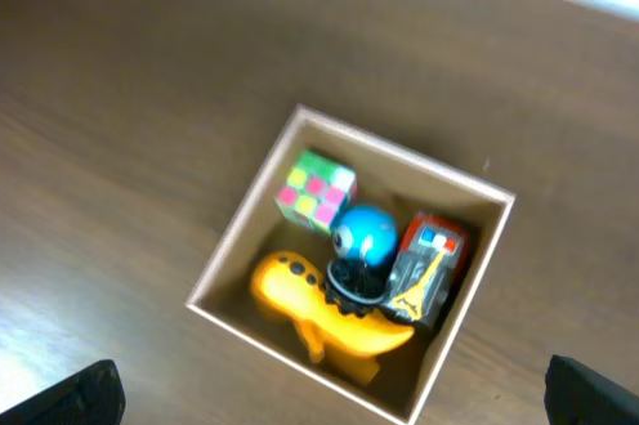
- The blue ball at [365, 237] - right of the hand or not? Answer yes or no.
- yes
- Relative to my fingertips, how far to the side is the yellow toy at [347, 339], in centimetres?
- right: 1.9 cm
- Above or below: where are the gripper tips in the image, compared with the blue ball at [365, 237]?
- below
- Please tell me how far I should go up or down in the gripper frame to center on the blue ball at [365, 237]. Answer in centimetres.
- down: 8.6 cm
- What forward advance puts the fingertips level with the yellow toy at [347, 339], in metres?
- 0.200 m
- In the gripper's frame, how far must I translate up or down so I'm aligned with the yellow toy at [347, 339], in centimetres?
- down: 15.0 cm
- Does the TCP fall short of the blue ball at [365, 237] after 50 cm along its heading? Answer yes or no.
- no
